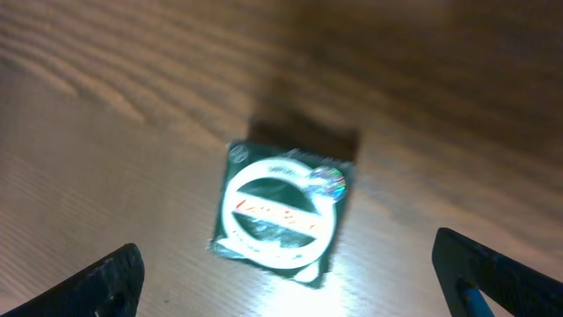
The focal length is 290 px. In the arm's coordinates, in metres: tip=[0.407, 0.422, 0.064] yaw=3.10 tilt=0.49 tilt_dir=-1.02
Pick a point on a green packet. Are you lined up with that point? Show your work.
Green packet: at (286, 186)
Where the gripper would land: (305, 227)
Offset right in the picture ≈ -0.010 m
Offset up in the picture ≈ 0.020 m
Picture right, in the arm's axes = (cos(yaw), sin(yaw)) = (cos(3.10), sin(3.10)) = (-0.999, 0.042)
Picture up, in the arm's axes = (-sin(yaw), cos(yaw)) = (-0.042, -0.999)
Move = offset right × picture right + offset up × picture up = -0.010 × (-0.999, 0.042) + 0.020 × (-0.042, -0.999) = (0.009, -0.020) m
Goal = tip + move = (0.407, 0.422) + (0.009, -0.020) = (0.416, 0.402) m
Distance to move = √(0.009² + (-0.020)²) = 0.022 m
Lined up (within 0.02 m)? 0.022 ≥ 0.02, so no
